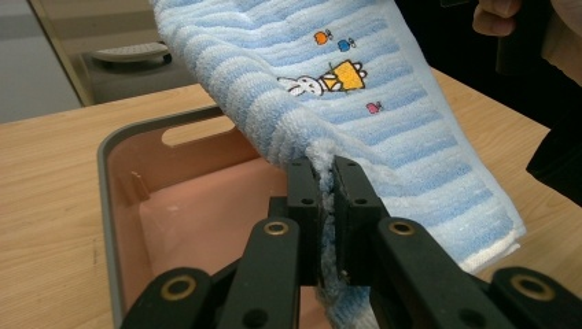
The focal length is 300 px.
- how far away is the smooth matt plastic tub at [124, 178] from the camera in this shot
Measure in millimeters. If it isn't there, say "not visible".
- approximately 292 mm
